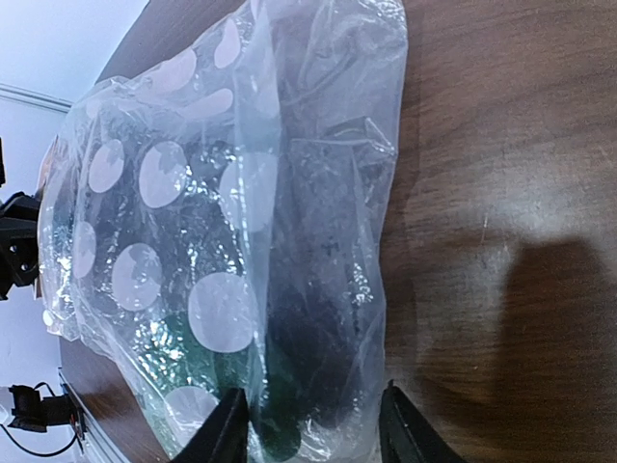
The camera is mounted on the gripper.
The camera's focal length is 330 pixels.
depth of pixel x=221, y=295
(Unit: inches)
4.2 inches
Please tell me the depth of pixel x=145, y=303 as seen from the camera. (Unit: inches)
4.5 inches
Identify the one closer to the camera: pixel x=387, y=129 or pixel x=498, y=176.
Pixel x=498, y=176
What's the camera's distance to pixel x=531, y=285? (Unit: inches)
3.3 inches
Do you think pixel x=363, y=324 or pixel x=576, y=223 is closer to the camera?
Pixel x=576, y=223
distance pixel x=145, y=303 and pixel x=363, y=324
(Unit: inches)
3.3 inches
